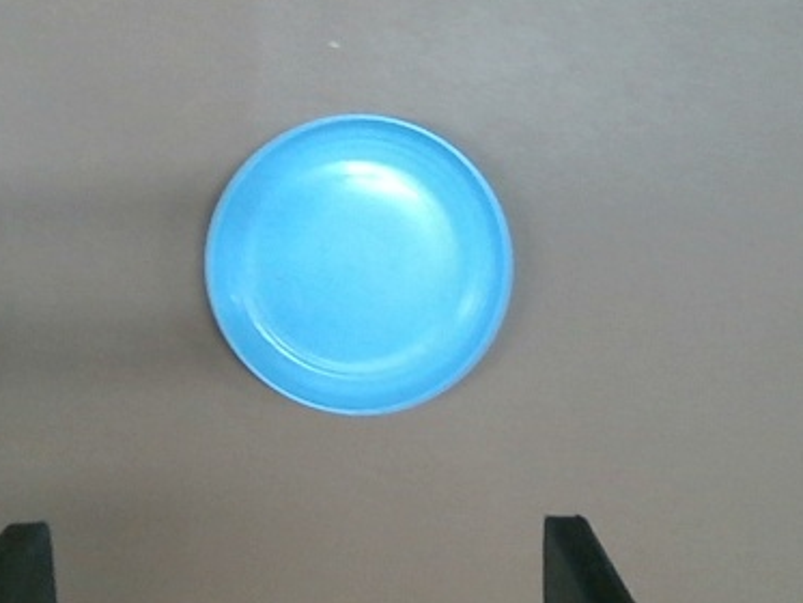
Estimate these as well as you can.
How far do the arm's fingertips sit from the light-blue plate near column 360, row 242? Roughly is fine.
about 39 cm
